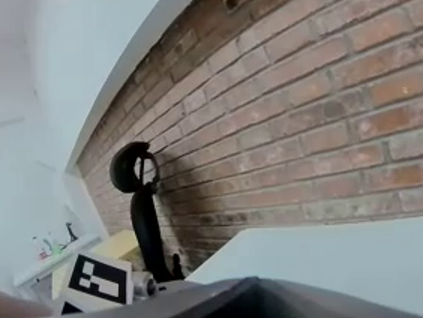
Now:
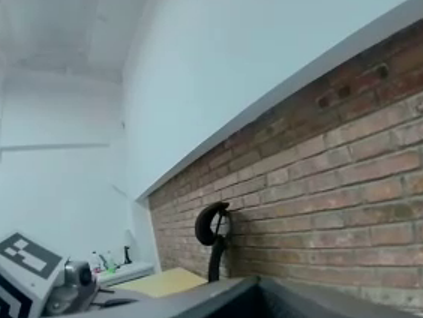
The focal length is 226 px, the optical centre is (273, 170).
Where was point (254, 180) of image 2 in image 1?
[171, 112]
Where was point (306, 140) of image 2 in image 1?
[218, 49]
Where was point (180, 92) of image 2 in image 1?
[80, 31]
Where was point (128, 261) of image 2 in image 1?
[74, 238]
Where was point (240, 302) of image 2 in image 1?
on the gripper
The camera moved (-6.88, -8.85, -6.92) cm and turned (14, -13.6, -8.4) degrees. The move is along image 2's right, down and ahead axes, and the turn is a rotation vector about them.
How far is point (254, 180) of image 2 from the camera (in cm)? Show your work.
In image 1: (171, 112)
Lens distortion: too large to triangulate
Depth by eye ≈ 89.7 cm
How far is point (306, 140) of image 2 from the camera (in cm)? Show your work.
In image 1: (218, 49)
Lens distortion: too large to triangulate
Depth by eye ≈ 69.9 cm
